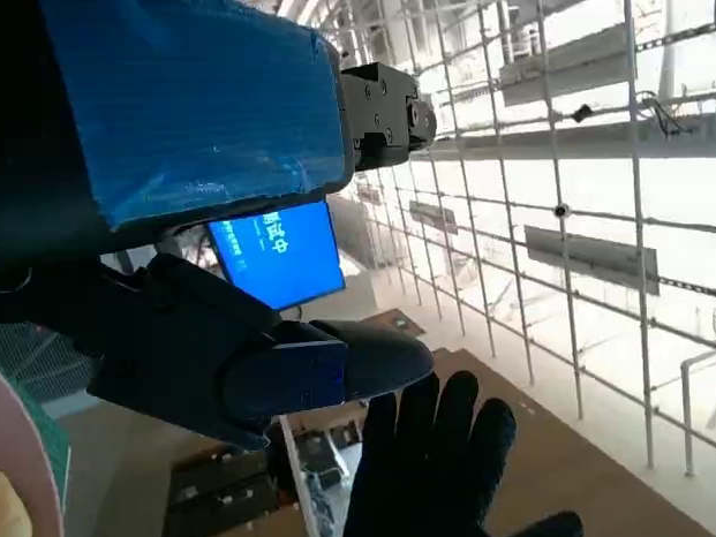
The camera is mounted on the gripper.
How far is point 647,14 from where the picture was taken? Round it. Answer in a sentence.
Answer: Measured from the camera, point 647,14 is 2.01 m away.
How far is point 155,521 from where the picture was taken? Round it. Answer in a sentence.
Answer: Measured from the camera, point 155,521 is 2.38 m away.
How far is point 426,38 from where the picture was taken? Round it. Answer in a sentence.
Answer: Measured from the camera, point 426,38 is 3.74 m away.
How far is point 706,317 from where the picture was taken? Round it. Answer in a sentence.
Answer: Measured from the camera, point 706,317 is 2.25 m away.
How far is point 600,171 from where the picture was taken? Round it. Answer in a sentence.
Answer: Measured from the camera, point 600,171 is 2.58 m away.
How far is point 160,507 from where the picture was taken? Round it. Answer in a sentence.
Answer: Measured from the camera, point 160,507 is 2.49 m away.
